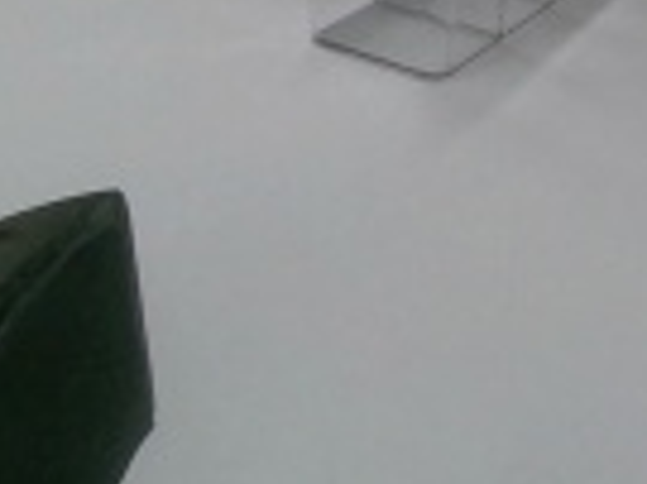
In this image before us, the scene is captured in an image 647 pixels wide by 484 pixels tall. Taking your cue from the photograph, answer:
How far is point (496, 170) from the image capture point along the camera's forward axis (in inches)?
12.46

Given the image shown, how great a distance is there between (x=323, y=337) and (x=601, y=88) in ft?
0.515

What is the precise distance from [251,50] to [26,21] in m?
0.086

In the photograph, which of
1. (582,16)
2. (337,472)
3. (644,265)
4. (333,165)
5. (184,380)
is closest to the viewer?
(337,472)

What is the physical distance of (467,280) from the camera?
0.895 feet

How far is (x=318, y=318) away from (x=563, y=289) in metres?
0.063

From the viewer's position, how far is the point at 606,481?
21.7cm

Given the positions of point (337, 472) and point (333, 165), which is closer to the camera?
point (337, 472)

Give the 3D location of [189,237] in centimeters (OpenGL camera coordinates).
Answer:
(-3.4, 0.2, -29.4)

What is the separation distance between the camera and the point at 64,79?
370 millimetres

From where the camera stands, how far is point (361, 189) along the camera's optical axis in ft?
1.016

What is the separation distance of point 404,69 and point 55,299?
303 millimetres

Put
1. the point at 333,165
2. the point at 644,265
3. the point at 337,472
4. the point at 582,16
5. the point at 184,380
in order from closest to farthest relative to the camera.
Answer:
the point at 337,472
the point at 184,380
the point at 644,265
the point at 333,165
the point at 582,16

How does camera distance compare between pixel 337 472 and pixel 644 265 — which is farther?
pixel 644 265

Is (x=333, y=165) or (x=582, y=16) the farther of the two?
(x=582, y=16)

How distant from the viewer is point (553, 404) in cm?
23.5

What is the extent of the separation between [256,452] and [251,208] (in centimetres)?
9.1

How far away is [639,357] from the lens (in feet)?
0.806

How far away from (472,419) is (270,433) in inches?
1.71

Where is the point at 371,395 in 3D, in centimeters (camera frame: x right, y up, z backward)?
(1.2, -3.5, -24.2)

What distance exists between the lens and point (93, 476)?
82 mm

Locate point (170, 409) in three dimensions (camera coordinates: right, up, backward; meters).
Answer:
(-0.032, -0.036, -0.243)

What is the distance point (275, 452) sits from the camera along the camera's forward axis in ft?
0.756
